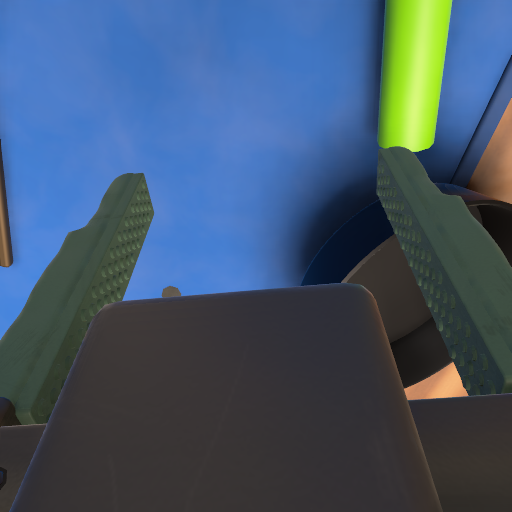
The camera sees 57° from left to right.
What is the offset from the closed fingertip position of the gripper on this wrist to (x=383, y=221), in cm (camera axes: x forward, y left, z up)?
(6.4, -6.1, -0.9)

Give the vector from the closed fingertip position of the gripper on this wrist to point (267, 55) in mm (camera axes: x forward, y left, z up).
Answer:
(65, -4, 73)

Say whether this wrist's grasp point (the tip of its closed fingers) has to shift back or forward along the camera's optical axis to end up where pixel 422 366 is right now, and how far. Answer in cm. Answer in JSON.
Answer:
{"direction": "forward", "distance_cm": 15.8}

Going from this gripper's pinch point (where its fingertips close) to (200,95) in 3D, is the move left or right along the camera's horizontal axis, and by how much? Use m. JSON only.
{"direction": "left", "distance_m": 0.031}

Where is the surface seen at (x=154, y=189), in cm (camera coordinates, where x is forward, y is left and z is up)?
(27.4, 5.9, 3.9)

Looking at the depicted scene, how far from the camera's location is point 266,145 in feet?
0.847

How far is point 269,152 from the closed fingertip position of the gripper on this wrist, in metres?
0.099

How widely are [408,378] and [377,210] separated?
5.53 inches

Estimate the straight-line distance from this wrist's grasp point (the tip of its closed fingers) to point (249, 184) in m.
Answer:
0.106

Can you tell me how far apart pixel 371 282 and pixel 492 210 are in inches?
3.12

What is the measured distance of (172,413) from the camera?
0.039 metres

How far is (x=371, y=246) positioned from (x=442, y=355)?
0.145 meters

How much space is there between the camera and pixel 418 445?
0.035 m

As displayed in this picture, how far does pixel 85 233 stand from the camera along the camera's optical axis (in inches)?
5.14

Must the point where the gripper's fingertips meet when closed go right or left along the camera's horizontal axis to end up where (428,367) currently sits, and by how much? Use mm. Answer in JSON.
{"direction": "right", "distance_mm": 117}

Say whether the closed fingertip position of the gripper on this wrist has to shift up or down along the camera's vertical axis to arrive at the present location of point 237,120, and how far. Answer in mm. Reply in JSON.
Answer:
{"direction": "up", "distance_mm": 46}

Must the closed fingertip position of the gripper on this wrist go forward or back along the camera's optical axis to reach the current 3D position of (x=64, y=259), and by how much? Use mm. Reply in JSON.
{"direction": "back", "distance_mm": 46}

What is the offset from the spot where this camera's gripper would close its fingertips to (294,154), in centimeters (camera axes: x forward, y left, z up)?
(9.5, -1.9, 3.0)

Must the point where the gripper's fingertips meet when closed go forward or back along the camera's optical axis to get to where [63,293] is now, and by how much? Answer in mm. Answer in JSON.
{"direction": "back", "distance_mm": 58}

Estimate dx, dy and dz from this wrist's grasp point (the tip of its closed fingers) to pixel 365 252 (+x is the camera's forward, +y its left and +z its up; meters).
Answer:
(0.057, -0.050, -0.025)
